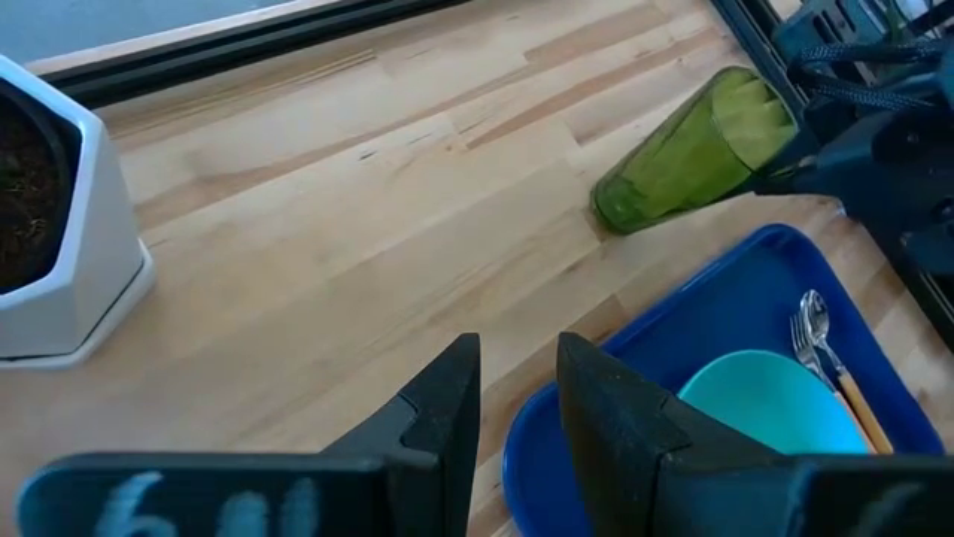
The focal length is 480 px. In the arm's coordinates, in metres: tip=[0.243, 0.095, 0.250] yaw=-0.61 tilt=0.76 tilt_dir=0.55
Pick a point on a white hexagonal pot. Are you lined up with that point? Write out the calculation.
White hexagonal pot: at (67, 254)
Going straight down, the gripper lands at: (363, 415)
Offset right in the picture ≈ -0.143 m
Offset up in the picture ≈ 0.054 m
Picture right, in the arm's axes = (cos(yaw), sin(yaw)) = (cos(-0.61), sin(-0.61)) = (0.820, -0.573)
Picture up, in the arm's axes = (-sin(yaw), cos(yaw)) = (0.573, 0.820)
Move = offset right × picture right + offset up × picture up = -0.143 × (0.820, -0.573) + 0.054 × (0.573, 0.820) = (-0.086, 0.126) m
Goal = tip + move = (0.243, 0.095) + (-0.086, 0.126) = (0.157, 0.221) m
Length of the move = √((-0.086)² + 0.126²) = 0.153 m
Lined up (within 0.02 m)? 0.153 ≥ 0.02, so no
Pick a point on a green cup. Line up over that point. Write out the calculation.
Green cup: at (693, 149)
Going straight down, the gripper lands at: (363, 415)
Offset right in the picture ≈ 0.204 m
Offset up in the picture ≈ 0.183 m
Picture right, in the arm's axes = (cos(yaw), sin(yaw)) = (cos(-0.61), sin(-0.61)) = (0.820, -0.573)
Picture up, in the arm's axes = (-sin(yaw), cos(yaw)) = (0.573, 0.820)
Move = offset right × picture right + offset up × picture up = 0.204 × (0.820, -0.573) + 0.183 × (0.573, 0.820) = (0.272, 0.033) m
Goal = tip + move = (0.243, 0.095) + (0.272, 0.033) = (0.515, 0.128) m
Length of the move = √(0.272² + 0.033²) = 0.274 m
Lined up to begin with (within 0.02 m)? 0.274 ≥ 0.02, so no
